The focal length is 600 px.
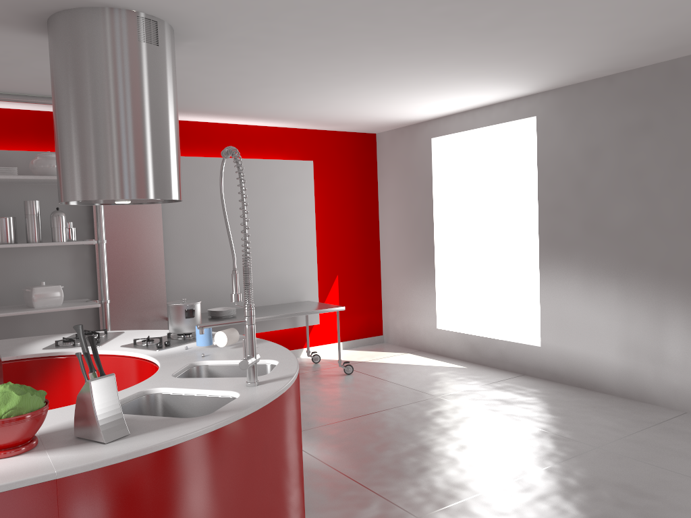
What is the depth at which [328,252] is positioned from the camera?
703cm

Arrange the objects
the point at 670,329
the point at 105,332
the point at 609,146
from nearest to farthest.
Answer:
the point at 105,332, the point at 670,329, the point at 609,146

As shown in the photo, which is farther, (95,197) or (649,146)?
(649,146)

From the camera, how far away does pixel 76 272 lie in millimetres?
5240

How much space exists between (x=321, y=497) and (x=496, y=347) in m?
3.17

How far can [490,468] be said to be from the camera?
3.57 meters

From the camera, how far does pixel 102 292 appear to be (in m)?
5.05

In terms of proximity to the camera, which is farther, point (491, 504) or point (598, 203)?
point (598, 203)

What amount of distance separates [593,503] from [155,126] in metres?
2.99

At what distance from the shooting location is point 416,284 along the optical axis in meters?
6.91

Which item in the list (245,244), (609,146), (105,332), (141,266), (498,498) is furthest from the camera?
(141,266)

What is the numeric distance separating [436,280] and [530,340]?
1.28m

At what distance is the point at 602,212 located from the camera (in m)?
4.90

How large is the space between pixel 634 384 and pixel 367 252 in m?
3.46

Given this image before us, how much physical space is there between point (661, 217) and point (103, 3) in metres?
4.01

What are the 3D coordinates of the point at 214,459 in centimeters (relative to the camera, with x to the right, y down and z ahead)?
(-40, 62, 184)

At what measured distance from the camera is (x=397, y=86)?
4907mm

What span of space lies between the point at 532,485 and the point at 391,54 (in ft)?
9.18

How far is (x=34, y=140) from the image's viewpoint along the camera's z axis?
5296 mm

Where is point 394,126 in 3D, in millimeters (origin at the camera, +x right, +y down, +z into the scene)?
(563, -1527, 6892)

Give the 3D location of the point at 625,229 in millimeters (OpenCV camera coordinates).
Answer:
(2224, -233, 4746)

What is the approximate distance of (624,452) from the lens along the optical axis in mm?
3734

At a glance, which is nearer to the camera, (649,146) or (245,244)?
(245,244)
